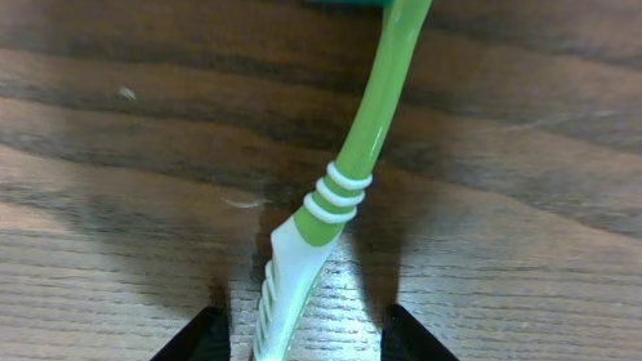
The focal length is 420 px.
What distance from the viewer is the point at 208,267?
91 millimetres

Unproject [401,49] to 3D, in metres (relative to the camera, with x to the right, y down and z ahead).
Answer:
(0.013, -0.022, 0.072)

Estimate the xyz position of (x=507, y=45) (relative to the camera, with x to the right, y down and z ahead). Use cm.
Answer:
(3.2, -2.4, 7.5)

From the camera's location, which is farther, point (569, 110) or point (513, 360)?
point (513, 360)

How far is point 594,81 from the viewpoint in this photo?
79 millimetres

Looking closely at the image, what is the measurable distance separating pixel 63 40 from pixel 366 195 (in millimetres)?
62

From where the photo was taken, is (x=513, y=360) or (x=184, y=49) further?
(x=513, y=360)

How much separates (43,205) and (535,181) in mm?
101

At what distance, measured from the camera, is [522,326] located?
0.104 metres

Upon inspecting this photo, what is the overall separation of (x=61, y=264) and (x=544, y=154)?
0.342 feet

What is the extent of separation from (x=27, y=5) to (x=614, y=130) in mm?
108

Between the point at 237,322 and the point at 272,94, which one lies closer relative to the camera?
the point at 272,94

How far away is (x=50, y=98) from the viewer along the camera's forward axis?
0.241 feet

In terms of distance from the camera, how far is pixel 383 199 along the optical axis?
86 mm

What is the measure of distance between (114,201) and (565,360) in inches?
4.55

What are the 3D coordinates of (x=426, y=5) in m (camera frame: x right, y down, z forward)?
(0.017, -0.029, 0.069)

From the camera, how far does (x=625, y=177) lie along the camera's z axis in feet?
0.288

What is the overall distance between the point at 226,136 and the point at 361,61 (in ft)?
0.093

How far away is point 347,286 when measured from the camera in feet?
0.314

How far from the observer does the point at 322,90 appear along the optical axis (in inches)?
2.99

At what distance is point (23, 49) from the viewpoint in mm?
69
